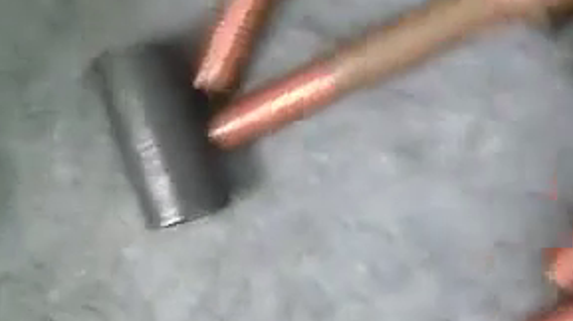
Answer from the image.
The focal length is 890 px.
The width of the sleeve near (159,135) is 18 millimeters.
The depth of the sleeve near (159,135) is 171 millimeters.
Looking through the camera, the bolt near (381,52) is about 173 millimeters away.
